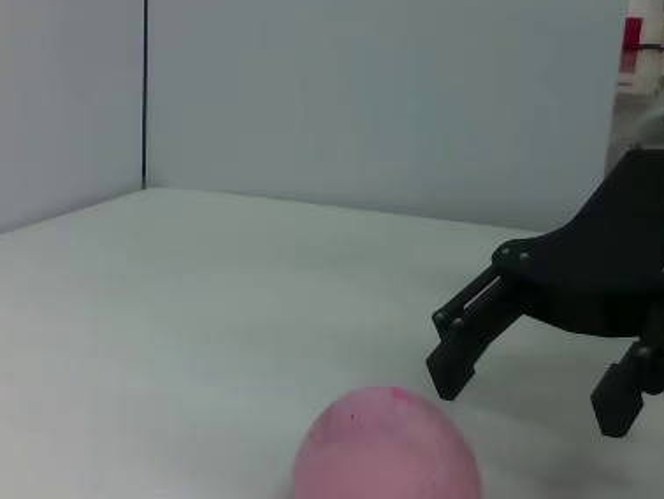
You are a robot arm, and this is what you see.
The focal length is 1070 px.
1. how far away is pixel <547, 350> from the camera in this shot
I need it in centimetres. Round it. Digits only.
58
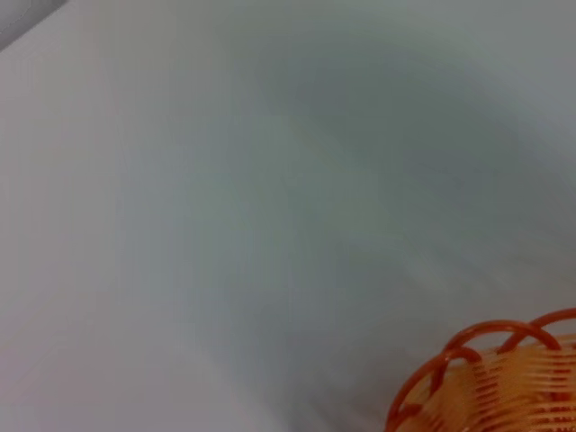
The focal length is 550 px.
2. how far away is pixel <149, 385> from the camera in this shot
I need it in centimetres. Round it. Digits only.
23
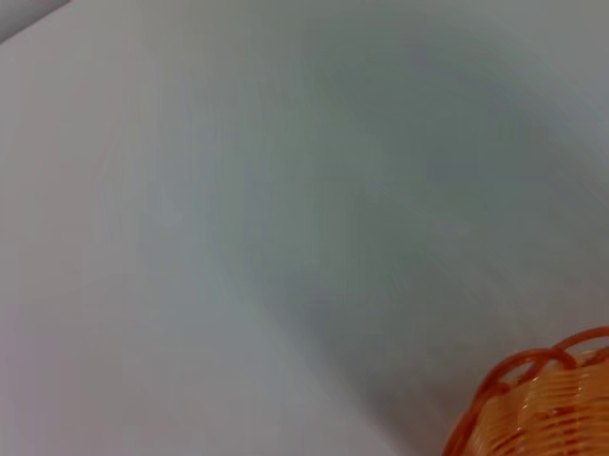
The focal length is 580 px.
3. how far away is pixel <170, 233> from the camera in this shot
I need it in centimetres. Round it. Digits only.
28
